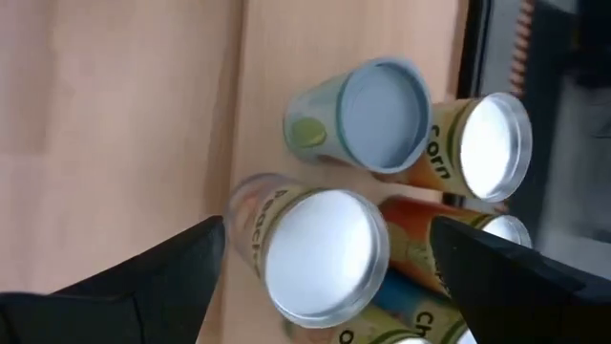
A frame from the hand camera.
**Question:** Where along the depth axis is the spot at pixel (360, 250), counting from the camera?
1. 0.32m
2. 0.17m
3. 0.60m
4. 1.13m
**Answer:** 2

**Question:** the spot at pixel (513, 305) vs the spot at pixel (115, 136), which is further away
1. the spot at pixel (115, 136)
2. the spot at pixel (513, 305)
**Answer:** 1

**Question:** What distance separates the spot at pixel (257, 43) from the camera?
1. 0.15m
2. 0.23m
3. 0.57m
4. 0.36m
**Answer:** 2

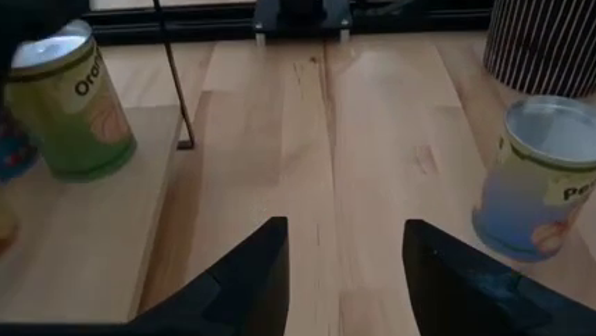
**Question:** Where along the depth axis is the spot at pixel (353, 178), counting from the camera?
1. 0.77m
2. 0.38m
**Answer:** 2

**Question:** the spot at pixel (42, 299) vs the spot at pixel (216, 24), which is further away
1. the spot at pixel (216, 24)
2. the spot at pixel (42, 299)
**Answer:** 1

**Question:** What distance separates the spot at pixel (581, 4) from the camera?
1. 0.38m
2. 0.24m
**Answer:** 1

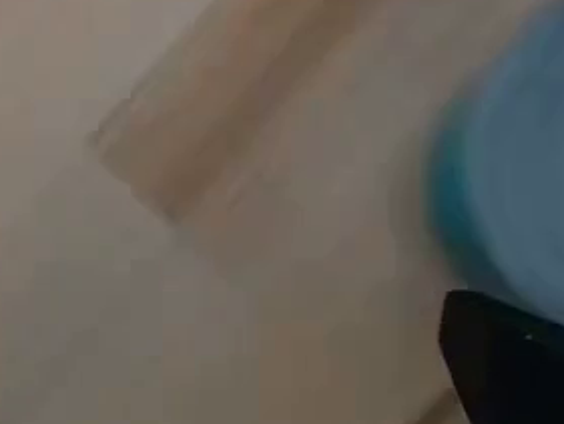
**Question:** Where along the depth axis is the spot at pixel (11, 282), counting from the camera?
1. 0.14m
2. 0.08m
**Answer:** 1

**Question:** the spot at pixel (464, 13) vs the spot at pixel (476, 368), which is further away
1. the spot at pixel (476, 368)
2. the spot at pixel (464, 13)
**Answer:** 2

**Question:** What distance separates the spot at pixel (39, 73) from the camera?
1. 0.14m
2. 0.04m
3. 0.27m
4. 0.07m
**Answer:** 1

